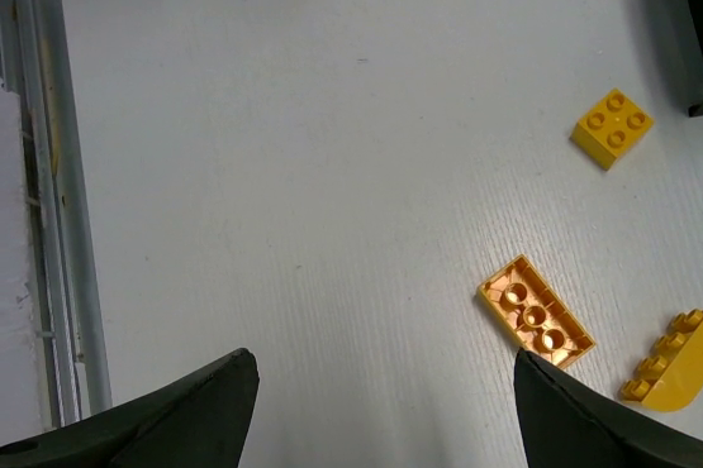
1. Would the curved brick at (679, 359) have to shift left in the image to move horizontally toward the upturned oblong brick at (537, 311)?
yes
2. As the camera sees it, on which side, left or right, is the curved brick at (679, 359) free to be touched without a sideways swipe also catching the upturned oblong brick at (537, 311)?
right
